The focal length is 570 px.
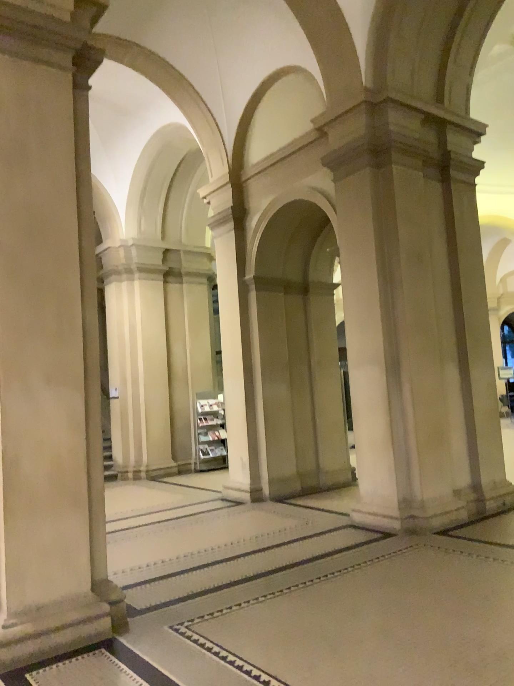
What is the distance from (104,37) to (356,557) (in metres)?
4.72

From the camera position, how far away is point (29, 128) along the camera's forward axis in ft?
12.8

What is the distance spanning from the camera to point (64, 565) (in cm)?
373

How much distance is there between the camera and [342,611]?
3832mm

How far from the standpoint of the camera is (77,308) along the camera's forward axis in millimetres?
3934

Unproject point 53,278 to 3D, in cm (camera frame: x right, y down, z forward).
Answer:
(-137, -38, 385)

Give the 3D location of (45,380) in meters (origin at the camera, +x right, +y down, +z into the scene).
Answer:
(-1.39, 0.30, 3.76)

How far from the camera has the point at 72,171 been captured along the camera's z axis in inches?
159

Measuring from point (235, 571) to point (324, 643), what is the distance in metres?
1.53

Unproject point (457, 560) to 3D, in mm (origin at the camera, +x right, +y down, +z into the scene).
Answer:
(1692, 1879, 4773)

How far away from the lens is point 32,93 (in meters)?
3.93

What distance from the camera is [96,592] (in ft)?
12.6

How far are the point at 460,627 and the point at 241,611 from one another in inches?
56.4

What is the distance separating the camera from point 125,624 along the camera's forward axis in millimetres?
3842

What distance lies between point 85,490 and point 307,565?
6.73ft

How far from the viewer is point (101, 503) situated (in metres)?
4.12
